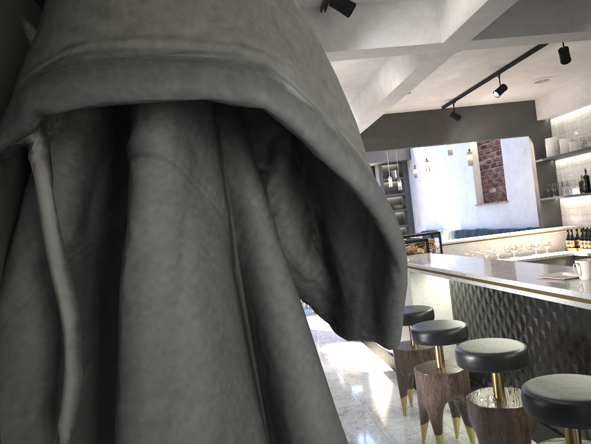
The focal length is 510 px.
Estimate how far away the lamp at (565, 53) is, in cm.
446.3
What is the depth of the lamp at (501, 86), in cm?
555.1
